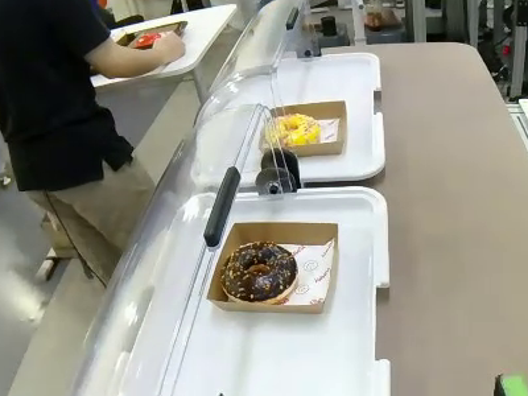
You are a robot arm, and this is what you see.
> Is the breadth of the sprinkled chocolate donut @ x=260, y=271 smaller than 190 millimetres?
Yep
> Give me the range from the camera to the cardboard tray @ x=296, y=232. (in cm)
About 62.0 centimetres.
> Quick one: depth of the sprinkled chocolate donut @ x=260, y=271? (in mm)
It's 570 millimetres away.
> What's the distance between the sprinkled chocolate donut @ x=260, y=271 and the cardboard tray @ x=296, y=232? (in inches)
About 3.2 inches apart.
